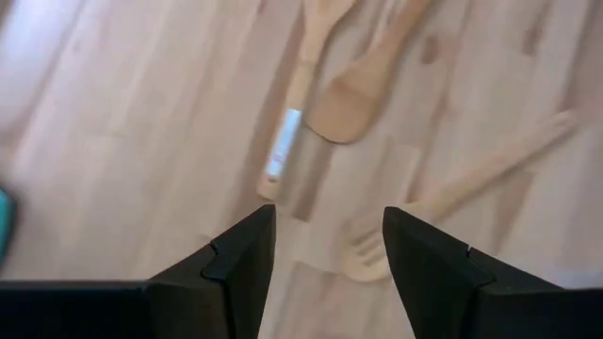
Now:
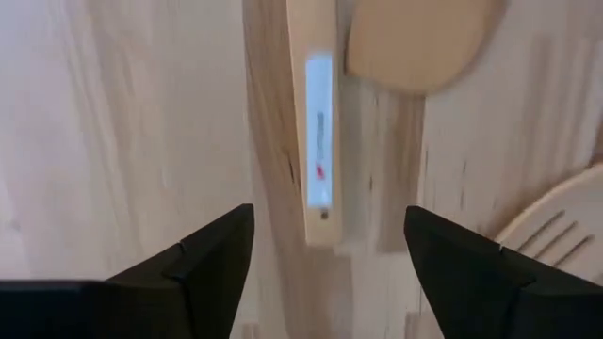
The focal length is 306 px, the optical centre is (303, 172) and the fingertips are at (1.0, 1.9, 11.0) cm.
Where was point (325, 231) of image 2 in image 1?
[270, 189]
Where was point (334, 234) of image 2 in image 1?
[274, 194]
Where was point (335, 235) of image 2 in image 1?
[274, 195]
